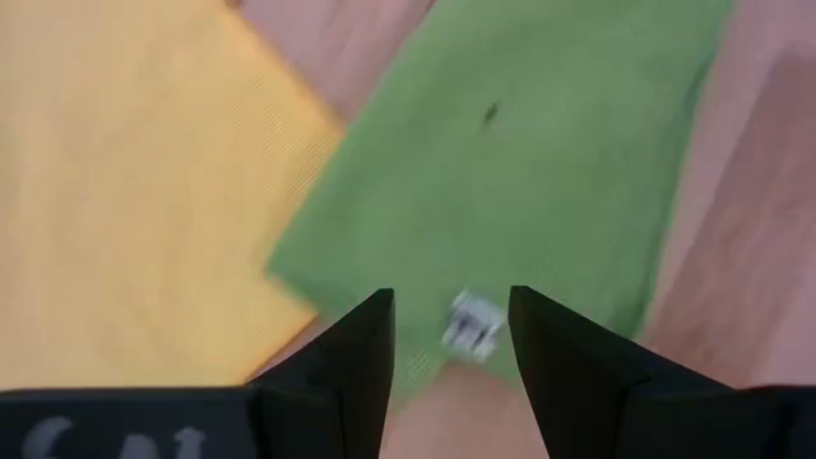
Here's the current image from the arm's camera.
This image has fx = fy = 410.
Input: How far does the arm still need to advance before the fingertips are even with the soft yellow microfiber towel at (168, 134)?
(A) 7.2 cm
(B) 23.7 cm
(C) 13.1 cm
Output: C
